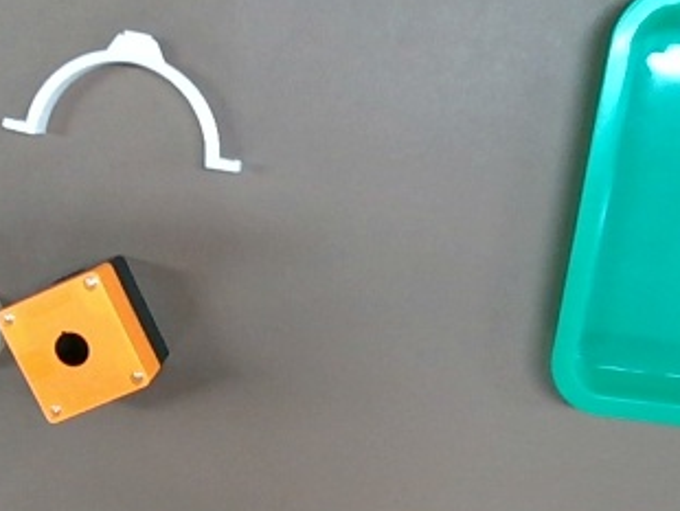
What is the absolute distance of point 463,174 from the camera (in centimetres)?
55.3

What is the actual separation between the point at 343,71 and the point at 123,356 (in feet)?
0.733

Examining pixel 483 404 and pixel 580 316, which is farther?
pixel 483 404

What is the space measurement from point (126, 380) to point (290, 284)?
0.413 ft

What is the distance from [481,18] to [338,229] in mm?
156

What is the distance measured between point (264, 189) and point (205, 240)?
0.052 m

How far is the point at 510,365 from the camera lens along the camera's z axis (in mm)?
573

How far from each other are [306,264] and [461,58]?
0.533 ft

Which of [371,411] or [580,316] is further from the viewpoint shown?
[371,411]

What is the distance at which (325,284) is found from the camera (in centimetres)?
56.6

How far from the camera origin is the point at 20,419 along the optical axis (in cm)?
58.6

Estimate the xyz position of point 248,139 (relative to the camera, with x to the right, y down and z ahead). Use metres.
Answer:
(-0.059, -0.074, 0.551)

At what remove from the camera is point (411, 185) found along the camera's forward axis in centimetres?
55.5

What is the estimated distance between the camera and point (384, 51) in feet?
1.775

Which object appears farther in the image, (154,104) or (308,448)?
(308,448)

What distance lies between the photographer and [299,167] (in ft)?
1.816

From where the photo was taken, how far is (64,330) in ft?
1.663

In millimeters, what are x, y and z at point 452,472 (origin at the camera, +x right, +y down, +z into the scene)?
(79, 152, 586)

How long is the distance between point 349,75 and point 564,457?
0.967 feet

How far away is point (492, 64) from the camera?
541 millimetres

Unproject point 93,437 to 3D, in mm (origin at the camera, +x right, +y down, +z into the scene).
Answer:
(-175, 129, 587)
